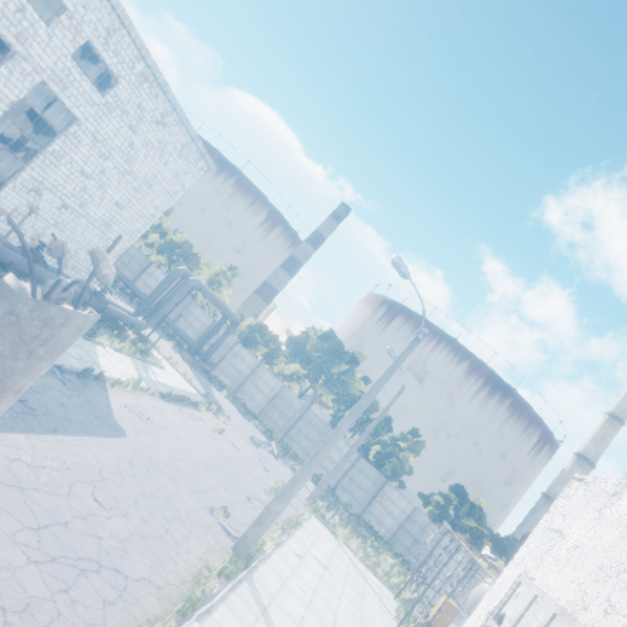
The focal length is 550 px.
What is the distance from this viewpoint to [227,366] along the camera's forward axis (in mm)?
49929

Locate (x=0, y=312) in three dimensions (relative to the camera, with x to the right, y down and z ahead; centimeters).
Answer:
(-119, -2, 215)

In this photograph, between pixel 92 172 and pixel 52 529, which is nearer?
pixel 52 529

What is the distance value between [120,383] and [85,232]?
36.8ft

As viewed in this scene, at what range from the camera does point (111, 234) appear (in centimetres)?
3230

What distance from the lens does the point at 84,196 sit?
93.1ft

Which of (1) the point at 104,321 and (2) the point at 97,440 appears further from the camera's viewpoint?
(1) the point at 104,321

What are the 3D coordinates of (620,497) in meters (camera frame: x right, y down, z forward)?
(6.11, 3.59, 11.20)

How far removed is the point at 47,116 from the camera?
25.9 meters

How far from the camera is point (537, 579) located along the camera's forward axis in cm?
1209

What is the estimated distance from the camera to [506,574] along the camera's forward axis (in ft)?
45.9

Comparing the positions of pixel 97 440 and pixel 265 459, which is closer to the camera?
pixel 97 440

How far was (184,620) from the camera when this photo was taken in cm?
1177

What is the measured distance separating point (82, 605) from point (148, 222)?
90.2ft

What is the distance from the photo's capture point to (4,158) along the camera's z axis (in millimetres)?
25642

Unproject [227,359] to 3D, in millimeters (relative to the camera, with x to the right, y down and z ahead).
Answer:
(-7570, 3805, 50064)

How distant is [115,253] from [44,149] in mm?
9956

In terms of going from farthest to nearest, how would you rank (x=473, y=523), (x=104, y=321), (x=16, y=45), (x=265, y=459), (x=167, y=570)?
1. (x=473, y=523)
2. (x=265, y=459)
3. (x=104, y=321)
4. (x=16, y=45)
5. (x=167, y=570)

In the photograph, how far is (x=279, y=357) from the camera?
5740 centimetres

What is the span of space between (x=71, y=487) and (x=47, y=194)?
18292mm

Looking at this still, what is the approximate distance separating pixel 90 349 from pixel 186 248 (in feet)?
107

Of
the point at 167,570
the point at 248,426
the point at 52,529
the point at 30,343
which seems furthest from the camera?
the point at 248,426

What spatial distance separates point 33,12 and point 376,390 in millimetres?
18350
